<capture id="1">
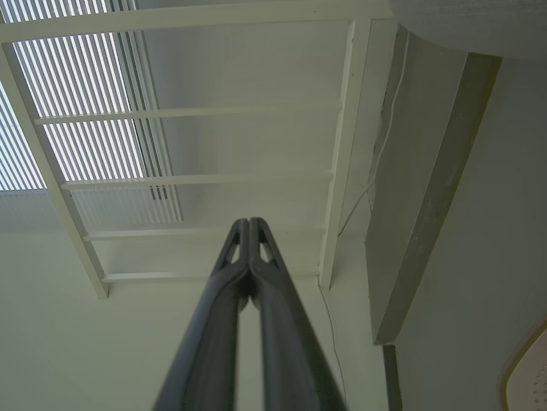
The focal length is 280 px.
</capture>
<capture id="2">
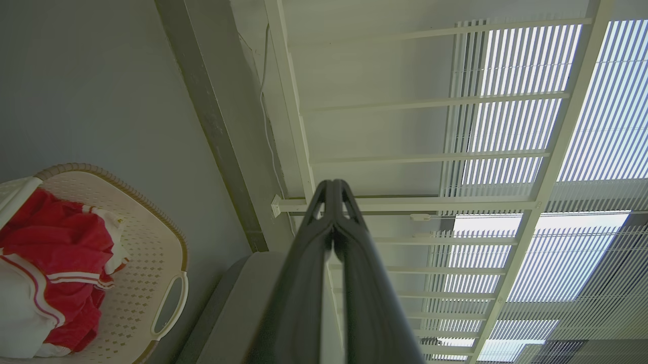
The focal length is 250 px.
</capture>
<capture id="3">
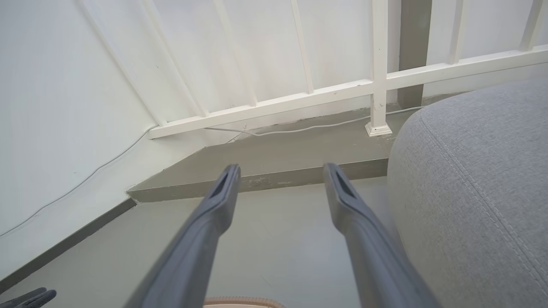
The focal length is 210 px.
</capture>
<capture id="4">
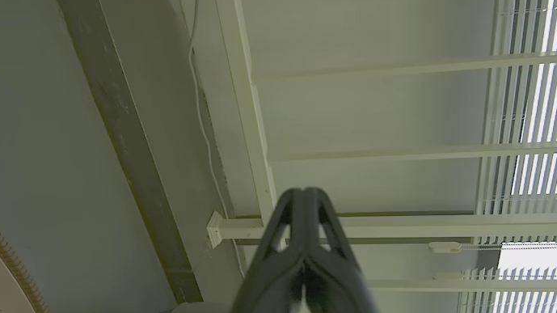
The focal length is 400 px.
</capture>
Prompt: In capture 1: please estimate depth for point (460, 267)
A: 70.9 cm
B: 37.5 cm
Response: A

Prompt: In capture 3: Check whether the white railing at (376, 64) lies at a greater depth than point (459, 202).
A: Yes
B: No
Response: A

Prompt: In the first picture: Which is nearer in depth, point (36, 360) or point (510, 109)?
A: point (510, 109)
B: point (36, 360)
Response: A

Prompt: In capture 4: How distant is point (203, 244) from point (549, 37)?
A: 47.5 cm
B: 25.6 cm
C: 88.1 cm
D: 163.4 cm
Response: C

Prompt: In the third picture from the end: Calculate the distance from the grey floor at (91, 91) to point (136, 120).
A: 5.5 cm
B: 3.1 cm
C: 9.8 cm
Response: C

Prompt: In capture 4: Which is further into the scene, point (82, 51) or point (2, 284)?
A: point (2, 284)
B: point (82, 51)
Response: B

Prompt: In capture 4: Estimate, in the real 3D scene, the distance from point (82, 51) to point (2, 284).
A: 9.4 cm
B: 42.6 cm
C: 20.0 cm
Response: B

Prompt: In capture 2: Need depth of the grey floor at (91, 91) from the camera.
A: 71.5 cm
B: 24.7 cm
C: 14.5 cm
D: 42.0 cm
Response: D

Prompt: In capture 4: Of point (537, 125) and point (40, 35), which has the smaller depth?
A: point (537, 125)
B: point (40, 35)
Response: B

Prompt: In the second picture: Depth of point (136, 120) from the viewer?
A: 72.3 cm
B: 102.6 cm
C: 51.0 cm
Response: C

